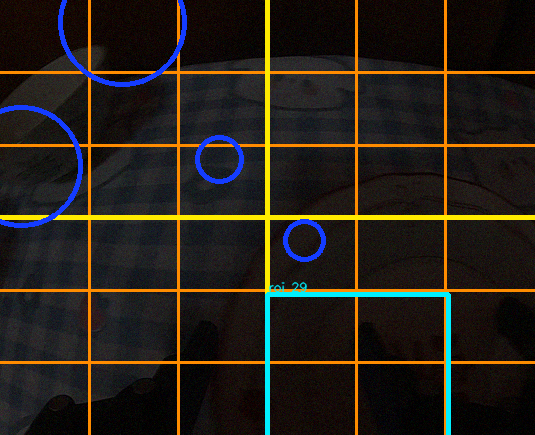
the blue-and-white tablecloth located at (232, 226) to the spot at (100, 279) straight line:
8.2 centimetres
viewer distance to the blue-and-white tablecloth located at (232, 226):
16.1 centimetres
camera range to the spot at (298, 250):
12.1 centimetres
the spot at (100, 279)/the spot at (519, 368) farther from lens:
the spot at (100, 279)
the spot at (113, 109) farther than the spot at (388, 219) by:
11.3 centimetres
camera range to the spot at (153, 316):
13.8 centimetres
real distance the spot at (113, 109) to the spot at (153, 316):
20.0 centimetres
